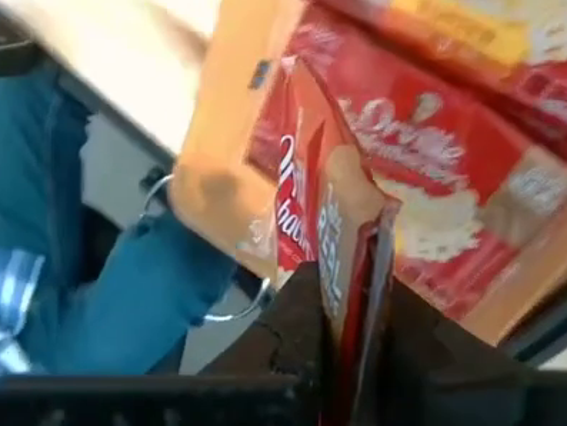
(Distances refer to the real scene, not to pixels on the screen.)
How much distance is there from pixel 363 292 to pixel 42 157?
0.83 m

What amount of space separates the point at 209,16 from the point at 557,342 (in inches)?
10.82

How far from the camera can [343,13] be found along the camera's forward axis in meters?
0.23

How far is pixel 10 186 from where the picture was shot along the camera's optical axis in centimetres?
77.3

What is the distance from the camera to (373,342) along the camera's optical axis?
0.07 meters

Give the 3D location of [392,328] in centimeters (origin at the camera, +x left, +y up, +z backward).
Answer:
(-1.7, -1.8, -7.3)

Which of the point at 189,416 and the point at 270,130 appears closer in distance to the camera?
the point at 189,416

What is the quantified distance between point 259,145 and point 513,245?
0.499 feet

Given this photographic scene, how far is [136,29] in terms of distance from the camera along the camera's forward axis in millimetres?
322

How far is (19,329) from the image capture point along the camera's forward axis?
2.607ft

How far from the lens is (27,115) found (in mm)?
752

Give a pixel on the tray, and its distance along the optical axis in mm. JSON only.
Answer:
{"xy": [232, 110], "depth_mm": 265}

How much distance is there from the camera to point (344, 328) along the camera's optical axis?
7.3 cm

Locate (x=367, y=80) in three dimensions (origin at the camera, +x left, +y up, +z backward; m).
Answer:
(-0.043, 0.068, -0.237)

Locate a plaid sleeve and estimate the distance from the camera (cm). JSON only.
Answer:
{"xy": [2, 283], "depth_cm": 79.2}

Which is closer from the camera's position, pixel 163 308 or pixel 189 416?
pixel 189 416

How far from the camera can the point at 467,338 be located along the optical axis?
0.07 meters

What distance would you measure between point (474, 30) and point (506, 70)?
2.3cm

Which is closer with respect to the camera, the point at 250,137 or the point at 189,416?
the point at 189,416
